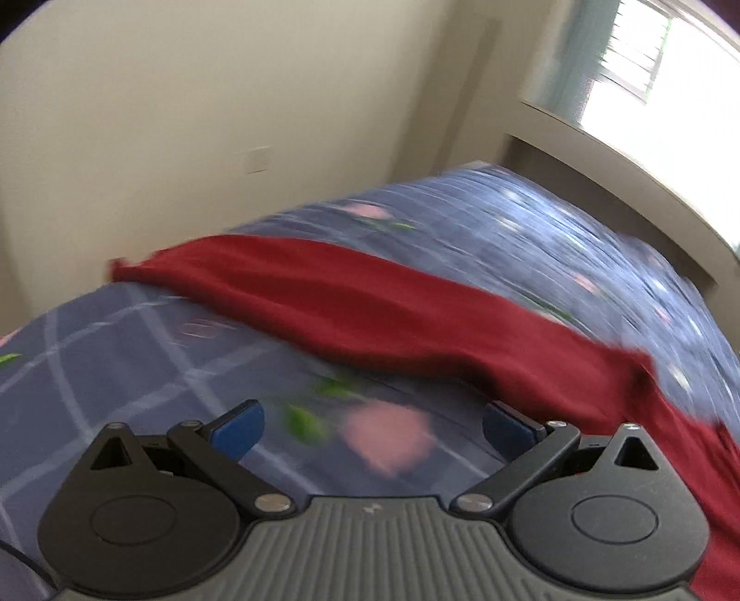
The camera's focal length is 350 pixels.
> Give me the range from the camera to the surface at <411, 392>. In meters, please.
0.211 m
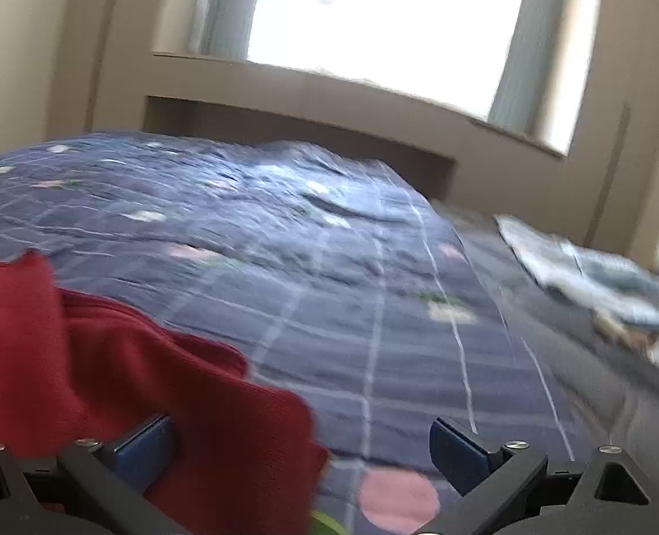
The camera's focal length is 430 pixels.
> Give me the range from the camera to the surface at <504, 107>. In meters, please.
2.021 m
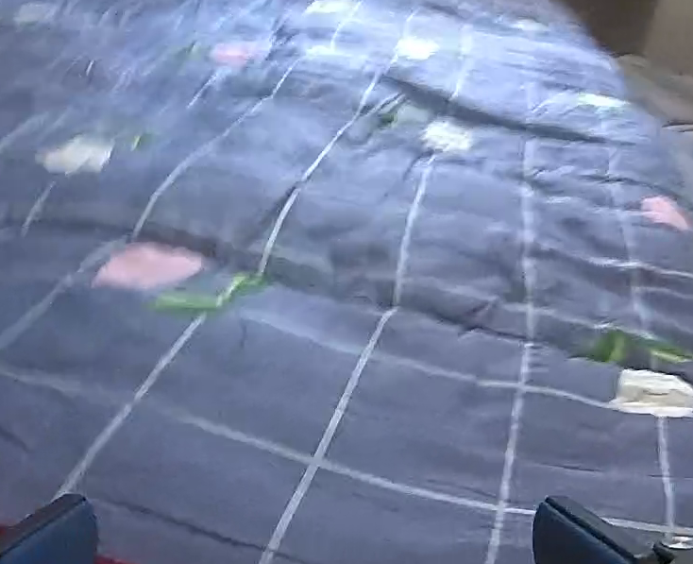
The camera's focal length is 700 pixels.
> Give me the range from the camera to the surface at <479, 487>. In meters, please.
0.245 m
